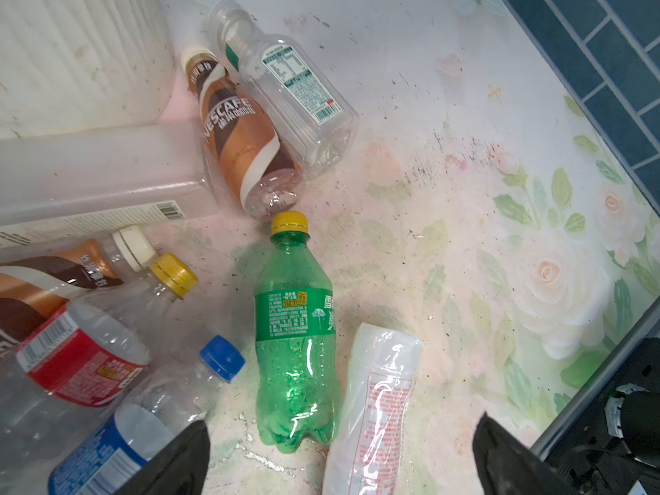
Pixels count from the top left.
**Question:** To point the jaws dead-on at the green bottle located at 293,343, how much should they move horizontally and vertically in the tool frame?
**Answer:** Left by 2.9 centimeters and down by 3.7 centimeters.

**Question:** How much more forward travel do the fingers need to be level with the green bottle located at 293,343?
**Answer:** 8.5 centimeters.

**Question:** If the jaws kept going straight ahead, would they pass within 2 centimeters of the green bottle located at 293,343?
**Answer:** No.

